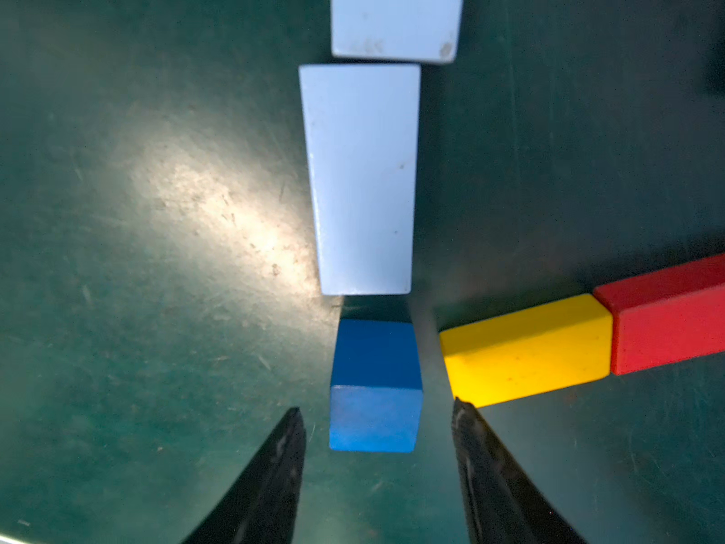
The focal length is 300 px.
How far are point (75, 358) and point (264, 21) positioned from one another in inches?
5.38

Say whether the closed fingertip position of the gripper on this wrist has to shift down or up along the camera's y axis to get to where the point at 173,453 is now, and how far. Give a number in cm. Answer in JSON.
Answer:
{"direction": "down", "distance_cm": 3.2}

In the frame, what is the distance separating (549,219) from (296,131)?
3.40 inches

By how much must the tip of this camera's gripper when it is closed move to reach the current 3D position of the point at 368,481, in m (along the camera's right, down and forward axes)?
(-0.005, 0.053, 0.067)

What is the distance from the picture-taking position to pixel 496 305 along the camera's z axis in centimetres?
11.6

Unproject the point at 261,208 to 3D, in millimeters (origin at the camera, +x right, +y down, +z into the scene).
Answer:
(-32, -19, 99)

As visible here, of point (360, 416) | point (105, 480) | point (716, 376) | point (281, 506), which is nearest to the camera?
point (281, 506)

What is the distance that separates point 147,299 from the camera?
113 mm

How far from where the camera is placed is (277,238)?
0.340 ft

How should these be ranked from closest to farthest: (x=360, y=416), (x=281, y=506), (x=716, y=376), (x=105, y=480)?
(x=281, y=506) < (x=360, y=416) < (x=716, y=376) < (x=105, y=480)

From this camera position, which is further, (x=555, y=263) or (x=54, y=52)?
(x=555, y=263)

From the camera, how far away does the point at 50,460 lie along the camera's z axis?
15.2 centimetres

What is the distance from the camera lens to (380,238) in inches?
3.57

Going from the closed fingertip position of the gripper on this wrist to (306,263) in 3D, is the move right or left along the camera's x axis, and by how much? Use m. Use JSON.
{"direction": "left", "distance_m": 0.027}

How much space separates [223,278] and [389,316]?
62mm

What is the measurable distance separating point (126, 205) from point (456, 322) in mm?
120

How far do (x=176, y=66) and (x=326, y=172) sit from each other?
0.157ft

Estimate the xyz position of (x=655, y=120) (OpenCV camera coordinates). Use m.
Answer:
(0.088, -0.042, 0.088)

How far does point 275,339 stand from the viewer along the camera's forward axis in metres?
0.122

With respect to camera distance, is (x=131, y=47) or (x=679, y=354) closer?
(x=131, y=47)

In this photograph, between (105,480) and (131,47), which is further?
(105,480)

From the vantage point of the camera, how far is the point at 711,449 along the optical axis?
155 mm

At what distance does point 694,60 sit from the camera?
0.267 ft

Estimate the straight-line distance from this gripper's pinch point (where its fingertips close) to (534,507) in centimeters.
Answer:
4.3

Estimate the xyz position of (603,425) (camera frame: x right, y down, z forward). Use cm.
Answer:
(11.8, 7.0, 14.6)

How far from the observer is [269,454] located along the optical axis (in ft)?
0.253

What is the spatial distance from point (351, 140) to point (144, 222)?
0.240 feet
